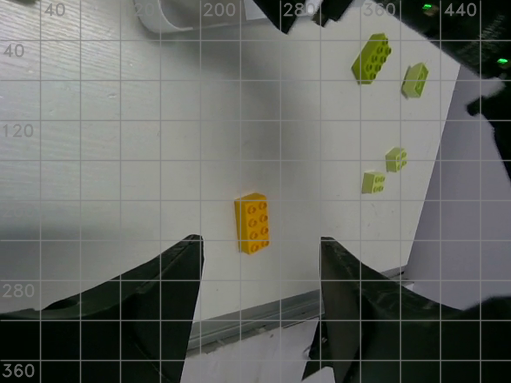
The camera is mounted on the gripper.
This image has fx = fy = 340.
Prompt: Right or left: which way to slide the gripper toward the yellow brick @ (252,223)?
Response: left

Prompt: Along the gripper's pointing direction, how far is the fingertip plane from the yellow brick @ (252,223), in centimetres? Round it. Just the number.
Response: 14

